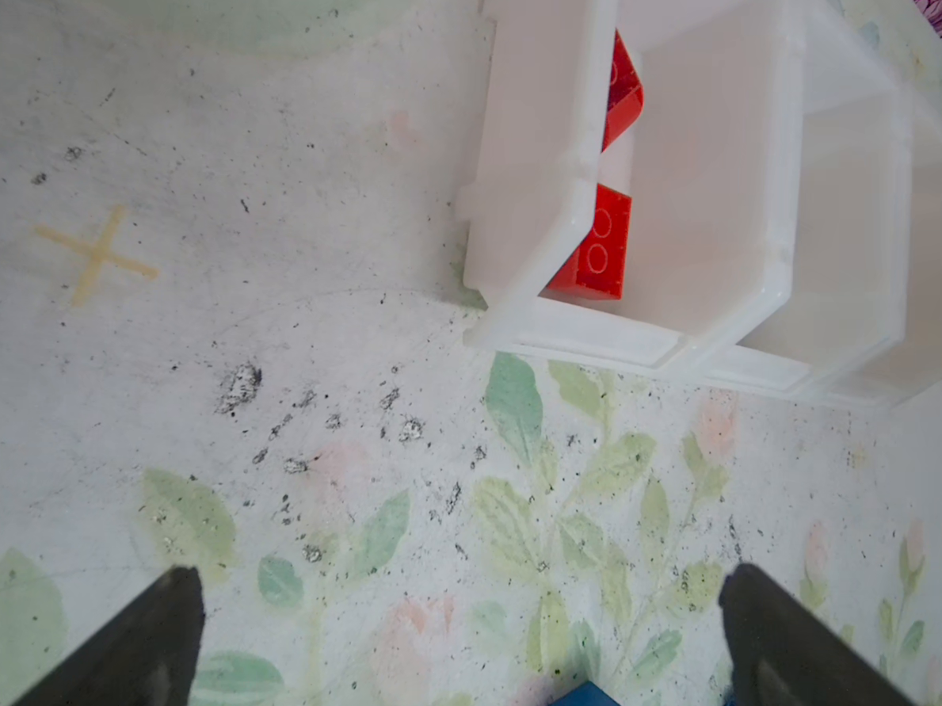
how do i move the hand so it points straight at the red bin at <534, 168>, left/right and up/down
Report lengths in centimeters.

That's 2.4cm to the right and 4.1cm up.

How far is the red bin at <534, 168> in front of your fingers, counting only the direction they point in centimeters?

Still 12.7cm.

